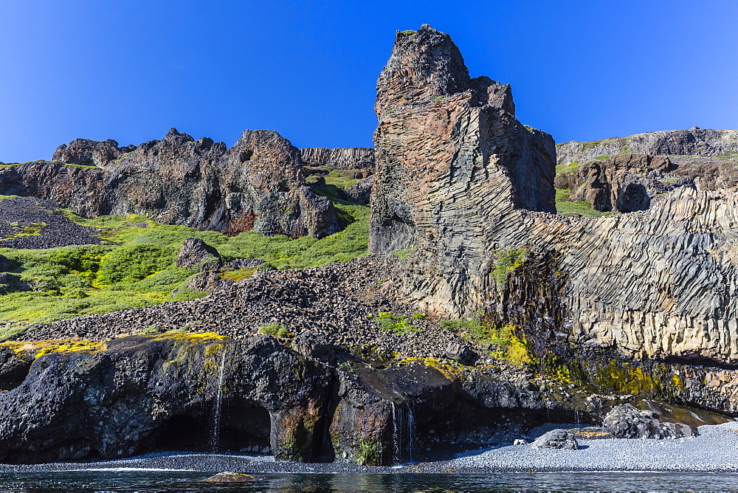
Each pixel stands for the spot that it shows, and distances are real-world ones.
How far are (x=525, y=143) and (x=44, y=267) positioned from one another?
3623 centimetres

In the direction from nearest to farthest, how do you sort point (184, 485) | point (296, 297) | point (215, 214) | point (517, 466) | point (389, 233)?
point (184, 485)
point (517, 466)
point (296, 297)
point (389, 233)
point (215, 214)

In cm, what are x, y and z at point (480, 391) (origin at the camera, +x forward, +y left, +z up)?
(2009, -425, -552)

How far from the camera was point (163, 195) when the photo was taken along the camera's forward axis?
206ft

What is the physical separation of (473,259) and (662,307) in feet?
28.9

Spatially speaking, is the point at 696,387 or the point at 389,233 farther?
the point at 389,233

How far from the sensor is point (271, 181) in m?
55.4

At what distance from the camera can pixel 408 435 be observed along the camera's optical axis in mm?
17484

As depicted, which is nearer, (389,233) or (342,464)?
(342,464)

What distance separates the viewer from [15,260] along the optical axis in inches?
1623

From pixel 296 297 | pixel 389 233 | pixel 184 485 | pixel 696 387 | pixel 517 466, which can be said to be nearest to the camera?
pixel 184 485

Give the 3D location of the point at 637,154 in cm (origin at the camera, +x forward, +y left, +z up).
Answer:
(6259, -3179, 1089)

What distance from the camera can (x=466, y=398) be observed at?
19.8 m

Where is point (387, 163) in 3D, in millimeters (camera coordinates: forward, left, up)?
(35219, -1205, 5535)

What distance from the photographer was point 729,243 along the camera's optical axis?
20.0 m

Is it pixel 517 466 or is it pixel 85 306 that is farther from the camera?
pixel 85 306

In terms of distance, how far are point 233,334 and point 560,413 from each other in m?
13.2

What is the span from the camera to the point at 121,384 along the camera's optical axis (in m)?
17.9

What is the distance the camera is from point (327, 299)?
93.1ft

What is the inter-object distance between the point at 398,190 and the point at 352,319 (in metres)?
12.8

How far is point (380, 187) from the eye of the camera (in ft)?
121

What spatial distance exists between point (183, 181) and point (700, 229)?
54.9 m

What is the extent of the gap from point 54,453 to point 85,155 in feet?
236
